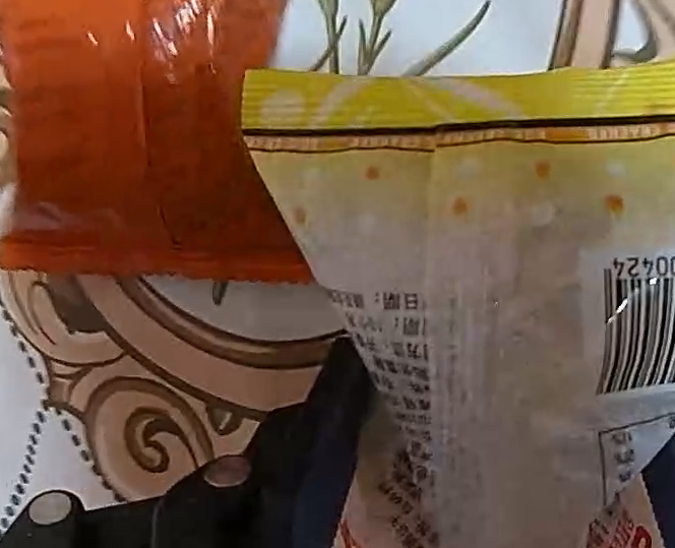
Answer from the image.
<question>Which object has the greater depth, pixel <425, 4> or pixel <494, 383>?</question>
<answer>Pixel <425, 4></answer>
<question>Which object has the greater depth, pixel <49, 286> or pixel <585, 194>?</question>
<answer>Pixel <49, 286></answer>
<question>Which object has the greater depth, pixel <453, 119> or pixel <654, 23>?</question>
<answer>Pixel <654, 23></answer>
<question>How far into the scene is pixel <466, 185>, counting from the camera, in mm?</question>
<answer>70 mm</answer>
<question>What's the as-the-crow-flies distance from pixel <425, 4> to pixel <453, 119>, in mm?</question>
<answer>70 mm</answer>
